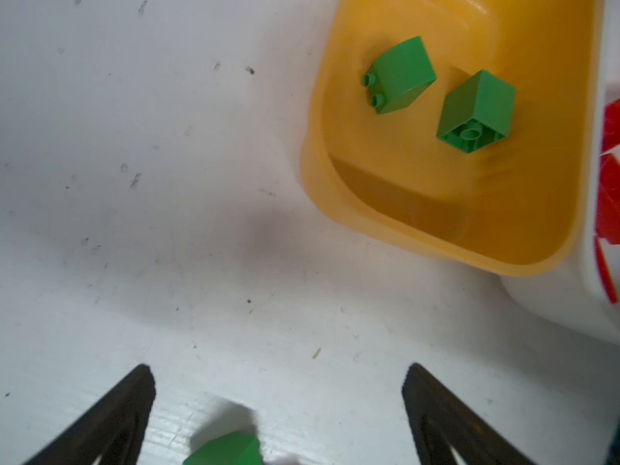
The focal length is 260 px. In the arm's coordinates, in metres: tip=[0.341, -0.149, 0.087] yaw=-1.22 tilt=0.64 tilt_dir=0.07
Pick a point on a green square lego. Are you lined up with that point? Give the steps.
Green square lego: pixel (400, 74)
Where the gripper would land if it went straight down: (249, 330)
Gap right in the image ≈ 0.100 m
Gap up in the image ≈ 0.159 m
Image right, in the arm's axes = (cos(yaw), sin(yaw)) = (cos(-1.22), sin(-1.22)) = (0.344, -0.939)
Image up, in the arm's axes = (-sin(yaw), cos(yaw)) = (0.939, 0.344)
Move = gap right × image right + gap up × image up = 0.100 × (0.344, -0.939) + 0.159 × (0.939, 0.344) = (0.184, -0.039) m
Goal = tip + move = (0.341, -0.149) + (0.184, -0.039) = (0.525, -0.188) m
Length of the move = √(0.184² + (-0.039)²) = 0.188 m
Lined up (within 0.02 m)? 0.188 ≥ 0.02, so no
